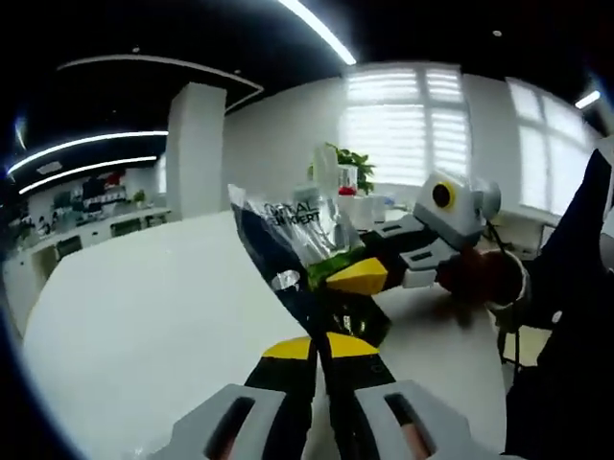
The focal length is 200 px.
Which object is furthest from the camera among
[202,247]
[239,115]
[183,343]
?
[239,115]

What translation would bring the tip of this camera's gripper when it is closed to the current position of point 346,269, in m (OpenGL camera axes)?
(0.027, 0.029, -0.036)

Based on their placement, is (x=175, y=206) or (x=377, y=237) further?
(x=175, y=206)

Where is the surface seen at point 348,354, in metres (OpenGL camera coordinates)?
(0.014, -0.048, -0.078)

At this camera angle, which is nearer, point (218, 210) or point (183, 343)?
point (183, 343)

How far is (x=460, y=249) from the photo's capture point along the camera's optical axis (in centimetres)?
16.2

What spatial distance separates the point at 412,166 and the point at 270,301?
2.388 meters

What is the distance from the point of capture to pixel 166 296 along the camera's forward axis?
0.741ft

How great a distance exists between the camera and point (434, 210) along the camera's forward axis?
0.590 ft

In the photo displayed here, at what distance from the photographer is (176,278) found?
0.927 feet

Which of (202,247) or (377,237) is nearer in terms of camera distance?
(377,237)

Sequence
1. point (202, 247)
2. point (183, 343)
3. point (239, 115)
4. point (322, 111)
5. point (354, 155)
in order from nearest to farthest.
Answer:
1. point (183, 343)
2. point (202, 247)
3. point (354, 155)
4. point (322, 111)
5. point (239, 115)

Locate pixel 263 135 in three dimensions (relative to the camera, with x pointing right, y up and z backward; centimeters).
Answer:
(-88.0, 177.0, -295.4)

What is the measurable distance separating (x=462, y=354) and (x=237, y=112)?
431.8 centimetres

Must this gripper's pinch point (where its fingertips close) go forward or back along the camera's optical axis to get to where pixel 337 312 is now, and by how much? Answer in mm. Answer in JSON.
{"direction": "forward", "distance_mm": 24}

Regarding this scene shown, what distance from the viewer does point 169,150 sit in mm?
2160

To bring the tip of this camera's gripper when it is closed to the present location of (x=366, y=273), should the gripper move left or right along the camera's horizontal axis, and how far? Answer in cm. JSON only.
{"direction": "right", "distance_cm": 4.2}

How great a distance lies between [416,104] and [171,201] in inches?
137.28

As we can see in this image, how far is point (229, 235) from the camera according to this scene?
55.9cm

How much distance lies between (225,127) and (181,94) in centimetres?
153.7

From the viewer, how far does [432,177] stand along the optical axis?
0.574 feet

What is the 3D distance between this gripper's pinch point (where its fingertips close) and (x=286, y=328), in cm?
8.0

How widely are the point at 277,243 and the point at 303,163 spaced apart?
2844 millimetres

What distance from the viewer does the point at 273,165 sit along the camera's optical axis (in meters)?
2.974

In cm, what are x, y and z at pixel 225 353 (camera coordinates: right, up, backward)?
(-8.1, -9.9, -14.9)

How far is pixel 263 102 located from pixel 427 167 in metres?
2.812

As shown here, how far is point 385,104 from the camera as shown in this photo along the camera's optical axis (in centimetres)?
200.9
